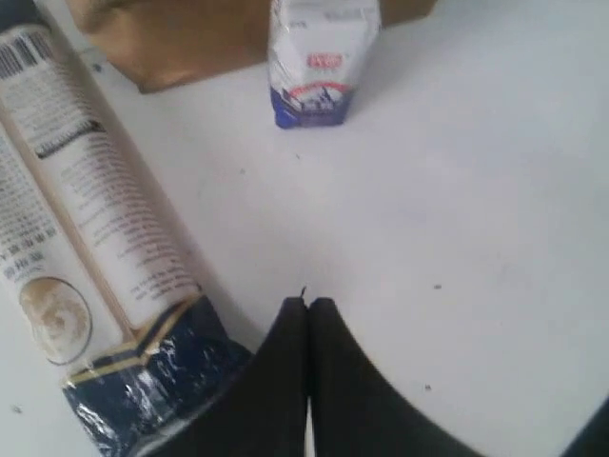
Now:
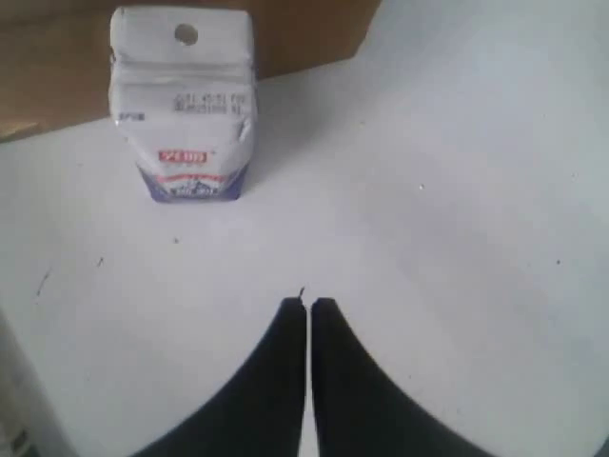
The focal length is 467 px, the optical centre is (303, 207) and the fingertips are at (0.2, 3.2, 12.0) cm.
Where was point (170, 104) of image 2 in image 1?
[322, 12]
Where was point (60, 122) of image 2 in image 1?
[209, 69]
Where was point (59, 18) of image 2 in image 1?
out of view
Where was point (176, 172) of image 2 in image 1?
[313, 81]
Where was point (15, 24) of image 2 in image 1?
out of view
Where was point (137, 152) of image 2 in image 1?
[283, 68]
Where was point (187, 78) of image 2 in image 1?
out of view
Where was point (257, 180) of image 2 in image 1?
[359, 109]
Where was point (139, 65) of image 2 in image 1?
out of view
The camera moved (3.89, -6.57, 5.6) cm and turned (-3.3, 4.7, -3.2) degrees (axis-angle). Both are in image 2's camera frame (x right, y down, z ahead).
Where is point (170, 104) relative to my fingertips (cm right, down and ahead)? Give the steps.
Match in image 1: (322, 12)
Lens distortion: small
With the camera's turn undone = (322, 12) rotated by (3.3, -4.7, 3.2) degrees = (296, -20)
Disparity in x = 296 - 170 = 126 px
Pixels from centre = 296 - 303 = -7 px
Depth = (focal length · move right - pixels from centre · move ahead) / disparity = (467 · 3.89 - (-7) · 5.6) / 126 = (1816.63 - (-39.2)) / 126 = 1855.83 / 126 = 14.7 cm
Right of the camera = (x - centre x) · depth / focal length = (170 - 303) · 14.7 / 467 = -4.2 cm
Down from the camera = (y - centre y) · depth / focal length = (104 - 207) · 14.7 / 467 = -3.2 cm
Offset = (right, down, depth) - fingertips = (-4.2, -3.2, 14.7) - (0.2, 3.2, 12.0) = (-4.4, -6.4, 2.7) cm
Between the fingers? no
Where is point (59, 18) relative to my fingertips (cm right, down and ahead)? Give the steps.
Match in image 1: out of view, so can't triangulate
Estimated depth ≈ 17.0 cm
Right of the camera = (x - centre x) · depth / focal length = (59 - 303) · 17.0 / 467 = -8.9 cm
Down from the camera = (y - centre y) · depth / focal length = (18 - 207) · 17.0 / 467 = -6.9 cm
Offset = (right, down, depth) - fingertips = (-8.9, -6.9, 17.0) - (0.2, 3.2, 12.0) = (-9.1, -10.1, 5.0) cm
Between the fingers? no
